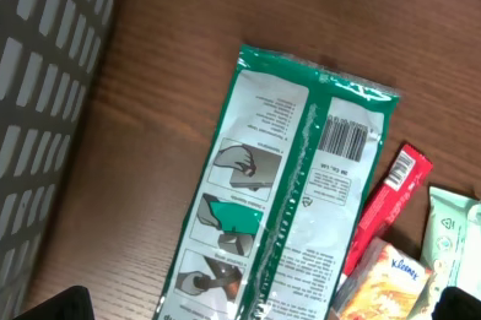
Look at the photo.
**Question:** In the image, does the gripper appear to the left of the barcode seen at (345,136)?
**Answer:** Yes.

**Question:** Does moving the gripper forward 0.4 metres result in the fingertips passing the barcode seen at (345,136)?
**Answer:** Yes.

